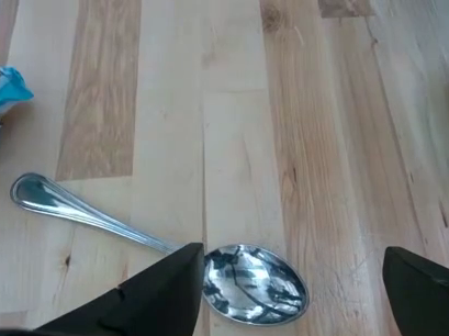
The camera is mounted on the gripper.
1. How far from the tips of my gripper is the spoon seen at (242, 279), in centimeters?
7.5 cm
